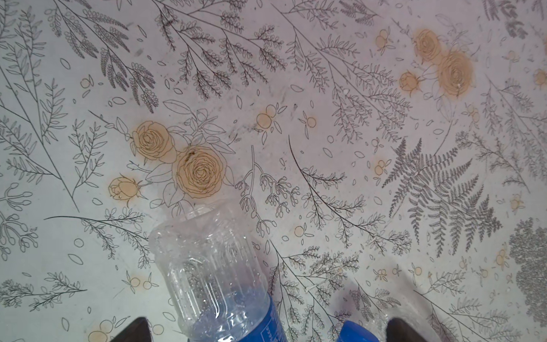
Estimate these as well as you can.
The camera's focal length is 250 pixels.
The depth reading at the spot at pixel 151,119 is 19.1 centimeters.
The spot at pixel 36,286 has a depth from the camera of 17.2 centimeters.
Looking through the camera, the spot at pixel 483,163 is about 26.6 centimeters away.
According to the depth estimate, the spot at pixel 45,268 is 17.3 centimeters from the camera.
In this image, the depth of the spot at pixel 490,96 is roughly 26.7 centimeters.
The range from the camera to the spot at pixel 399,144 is 24.2 centimeters.
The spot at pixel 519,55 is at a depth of 27.7 centimeters.
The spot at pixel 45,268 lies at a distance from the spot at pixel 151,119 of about 12.4 centimeters.
